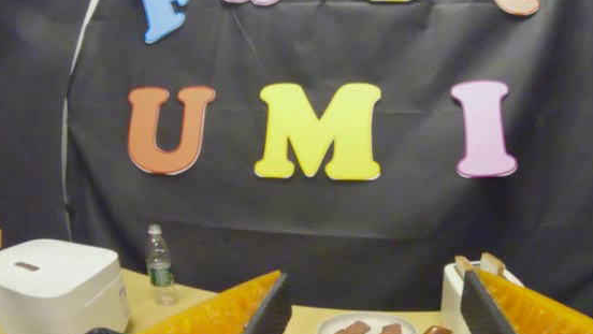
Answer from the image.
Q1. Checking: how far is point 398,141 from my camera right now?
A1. 919 mm

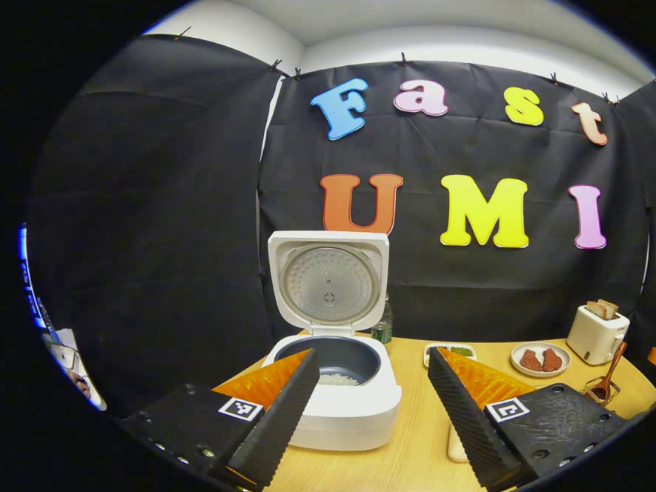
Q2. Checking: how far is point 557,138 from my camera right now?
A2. 501 mm

